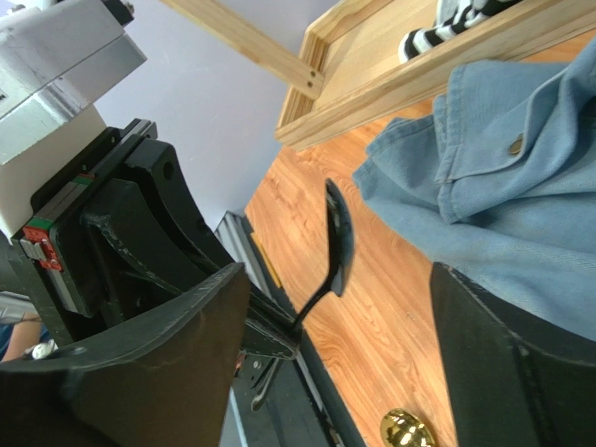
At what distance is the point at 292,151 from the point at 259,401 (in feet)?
1.367

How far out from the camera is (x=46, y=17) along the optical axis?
114 mm

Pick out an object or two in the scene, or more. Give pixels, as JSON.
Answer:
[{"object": "spoon", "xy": [336, 240]}]

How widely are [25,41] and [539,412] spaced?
0.455ft

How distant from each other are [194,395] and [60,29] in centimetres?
10.1

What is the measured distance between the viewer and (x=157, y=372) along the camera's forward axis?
0.260 ft

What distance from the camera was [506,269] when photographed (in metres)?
0.309

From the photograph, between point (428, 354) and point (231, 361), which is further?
point (428, 354)

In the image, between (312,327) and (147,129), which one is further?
(312,327)

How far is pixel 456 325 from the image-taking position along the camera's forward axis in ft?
0.355

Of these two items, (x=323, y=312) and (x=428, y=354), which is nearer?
(x=428, y=354)

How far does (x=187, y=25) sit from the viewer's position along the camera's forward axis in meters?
0.718

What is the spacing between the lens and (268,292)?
2.161ft

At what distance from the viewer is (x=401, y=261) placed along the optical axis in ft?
1.435

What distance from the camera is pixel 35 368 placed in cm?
5.2

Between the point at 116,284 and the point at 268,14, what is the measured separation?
69.9 cm

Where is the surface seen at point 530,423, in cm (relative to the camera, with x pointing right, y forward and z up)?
(3.8, 6.5, -3.3)

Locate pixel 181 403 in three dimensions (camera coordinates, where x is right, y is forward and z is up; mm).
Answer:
(-24, 90, -38)
